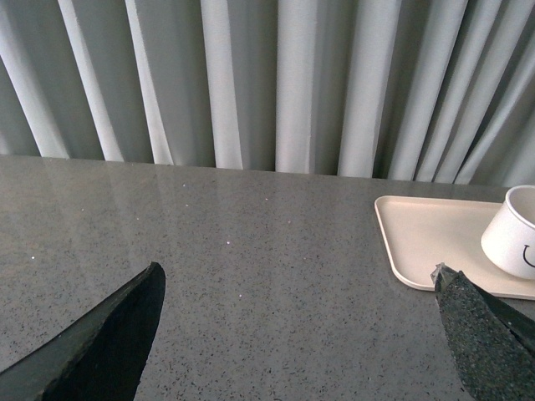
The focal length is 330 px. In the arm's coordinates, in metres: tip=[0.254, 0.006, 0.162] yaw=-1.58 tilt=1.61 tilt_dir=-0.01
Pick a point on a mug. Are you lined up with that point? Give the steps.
Mug: pixel (507, 240)
Going straight down, the gripper lands: below the picture
Error right in the picture ≈ 0.282 m
Error up in the picture ≈ 0.250 m
Picture right, in the arm's axes = (cos(yaw), sin(yaw)) = (cos(-1.58), sin(-1.58)) = (-0.009, -1.000)
Picture up, in the arm's axes = (-sin(yaw), cos(yaw)) = (1.000, -0.009)
Move = error right · picture right + error up · picture up = 0.282 · (-0.009, -1.000) + 0.250 · (1.000, -0.009) = (0.247, -0.284) m
Target = tip + move = (0.254, 0.006) + (0.247, -0.284) = (0.501, -0.278) m
Distance to move = √(0.247² + (-0.284)²) = 0.376 m
Lined up (within 0.02 m)? 0.376 ≥ 0.02, so no
